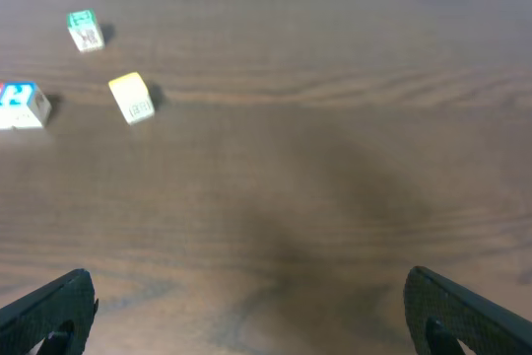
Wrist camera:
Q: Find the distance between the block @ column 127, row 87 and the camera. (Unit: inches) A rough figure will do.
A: Approximately 12 in.
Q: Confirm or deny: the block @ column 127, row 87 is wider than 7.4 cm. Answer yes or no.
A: No
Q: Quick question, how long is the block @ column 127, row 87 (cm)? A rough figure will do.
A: close to 4 cm
